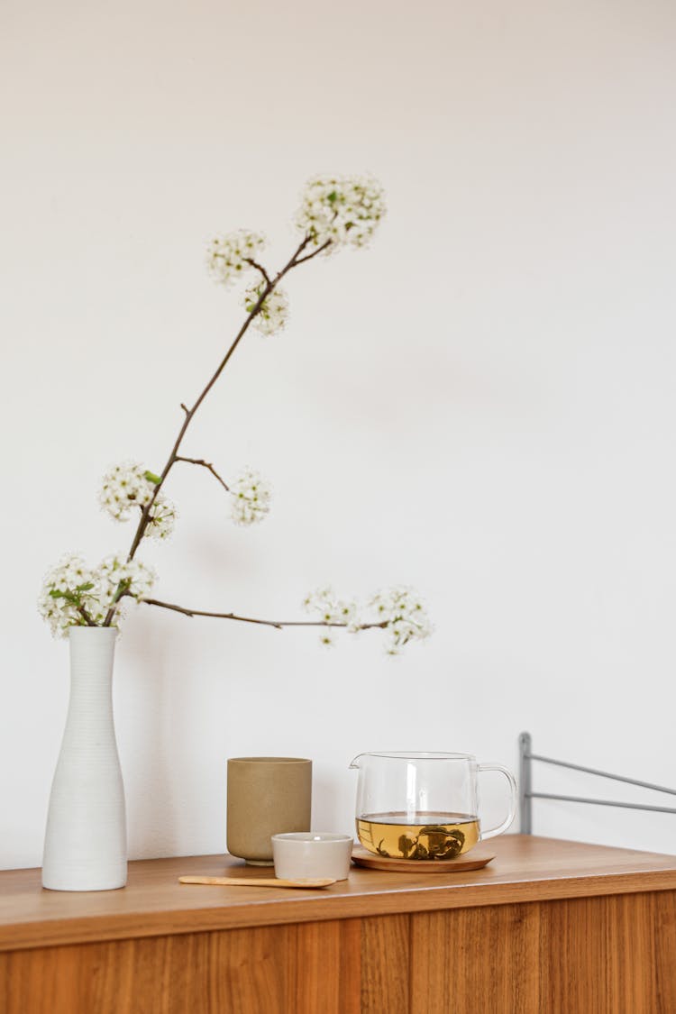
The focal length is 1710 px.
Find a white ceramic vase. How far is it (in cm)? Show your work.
Pixel: (87, 777)
Edge pixels: (83, 889), (94, 626)
Size in the image = sqrt((94 - 83)^2 + (889 - 626)^2) = 263 px
True size ≈ 23.5 cm
Depth = focal length * true size / size in the image = 1710 * 23.5 / 263 = 152.8 cm
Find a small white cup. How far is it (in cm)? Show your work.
Pixel: (311, 854)
Edge pixels: (273, 854), (351, 854)
Size in the image = 351 - 273 = 78 px
True size ≈ 7.1 cm
Depth = focal length * true size / size in the image = 1710 * 7.1 / 78 = 155.7 cm
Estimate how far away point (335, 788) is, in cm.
183.6
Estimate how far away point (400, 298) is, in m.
1.959
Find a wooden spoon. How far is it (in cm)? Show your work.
Pixel: (255, 881)
Edge pixels: (178, 879), (334, 881)
Size in the image = sqrt((334 - 178)^2 + (881 - 879)^2) = 156 px
True size ≈ 14.0 cm
Depth = focal length * true size / size in the image = 1710 * 14.0 / 156 = 153.5 cm
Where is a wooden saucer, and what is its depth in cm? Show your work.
Pixel: (420, 863)
Edge pixels: (351, 860), (488, 864)
Size in the image = sqrt((488 - 351)^2 + (864 - 860)^2) = 137 px
True size ≈ 13.0 cm
Depth = focal length * true size / size in the image = 1710 * 13.0 / 137 = 162.3 cm
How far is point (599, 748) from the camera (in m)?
2.023
